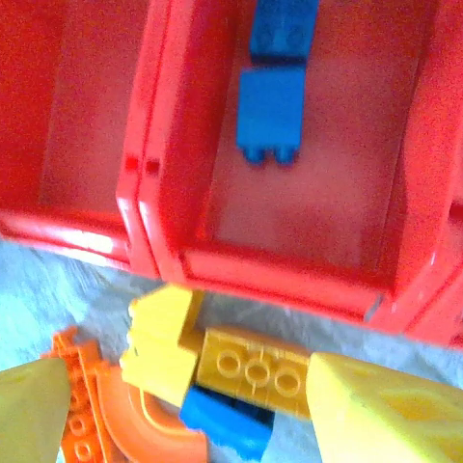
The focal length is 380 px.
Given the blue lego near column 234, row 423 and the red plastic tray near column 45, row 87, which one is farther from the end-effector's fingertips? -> the red plastic tray
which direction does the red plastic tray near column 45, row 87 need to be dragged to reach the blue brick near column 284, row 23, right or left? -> right
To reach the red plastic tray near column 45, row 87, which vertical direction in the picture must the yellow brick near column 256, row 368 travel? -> up
